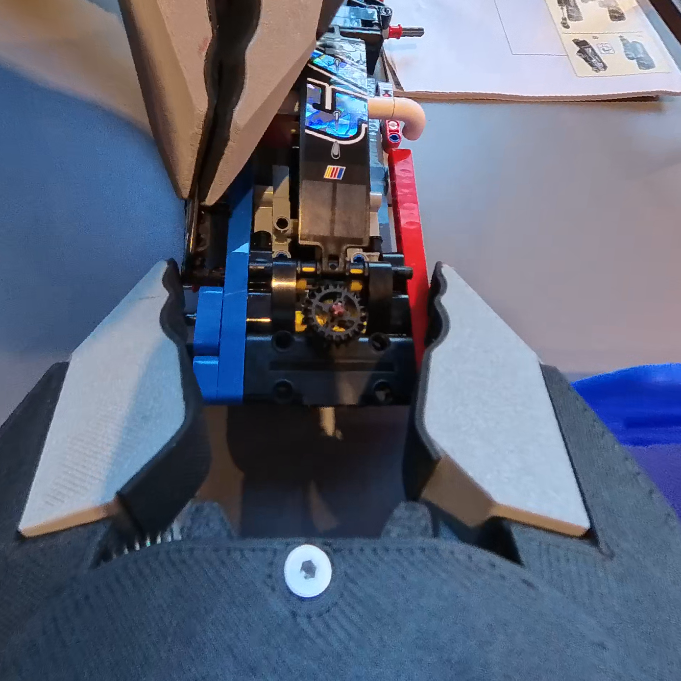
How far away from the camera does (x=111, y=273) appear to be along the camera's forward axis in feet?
0.552

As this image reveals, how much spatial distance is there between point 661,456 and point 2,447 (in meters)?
0.236

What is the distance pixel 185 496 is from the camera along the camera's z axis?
2.90 inches

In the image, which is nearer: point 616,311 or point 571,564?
point 571,564

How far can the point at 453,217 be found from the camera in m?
0.209

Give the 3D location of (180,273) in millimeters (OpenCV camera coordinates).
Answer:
(-52, -22, 121)

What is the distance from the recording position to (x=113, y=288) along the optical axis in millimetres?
167

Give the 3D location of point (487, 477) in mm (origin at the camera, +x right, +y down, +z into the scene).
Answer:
(24, 22, 71)

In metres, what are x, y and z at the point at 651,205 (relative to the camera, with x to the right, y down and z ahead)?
(0.174, -0.080, 0.234)

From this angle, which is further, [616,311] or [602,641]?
[616,311]

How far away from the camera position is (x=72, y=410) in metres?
0.073

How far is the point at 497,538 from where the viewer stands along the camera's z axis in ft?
0.220

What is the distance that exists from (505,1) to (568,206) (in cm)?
16.1

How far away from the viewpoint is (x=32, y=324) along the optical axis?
0.515 feet

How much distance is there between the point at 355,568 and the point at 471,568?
1.5 cm

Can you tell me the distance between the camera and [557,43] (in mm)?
254

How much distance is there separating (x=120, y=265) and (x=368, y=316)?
4.68 inches

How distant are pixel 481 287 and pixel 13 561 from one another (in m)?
0.195

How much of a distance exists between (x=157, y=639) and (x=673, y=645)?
61mm

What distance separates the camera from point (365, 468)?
0.558ft
